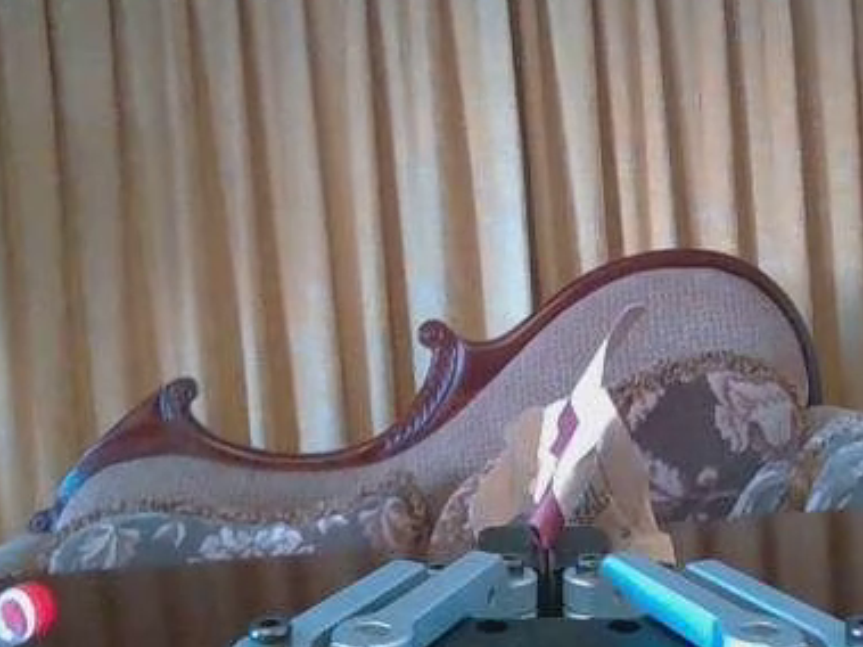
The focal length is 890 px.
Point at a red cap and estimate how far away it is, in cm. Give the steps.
Position in the image: (26, 613)
Opposite edges: (25, 584), (25, 641)
Size in pixels = 641 - 584 = 57 px
True size ≈ 3.4 cm
Depth = focal length * true size / size in pixels = 890 * 3.4 / 57 = 53.1 cm
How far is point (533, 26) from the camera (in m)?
2.442
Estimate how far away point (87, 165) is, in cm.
243.0
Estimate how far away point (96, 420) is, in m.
2.462
